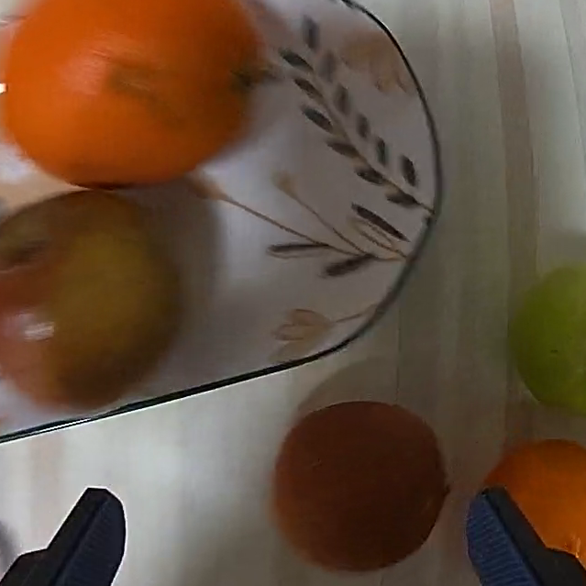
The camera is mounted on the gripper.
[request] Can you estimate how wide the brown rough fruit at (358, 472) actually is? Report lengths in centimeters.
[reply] Maybe 5.2 cm.
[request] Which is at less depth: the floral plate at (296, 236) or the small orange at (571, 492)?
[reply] The small orange is closer to the camera.
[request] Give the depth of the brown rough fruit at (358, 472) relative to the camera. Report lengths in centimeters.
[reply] Its depth is about 15.6 cm.
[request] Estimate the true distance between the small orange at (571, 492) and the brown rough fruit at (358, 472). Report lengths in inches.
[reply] Around 2.9 in.
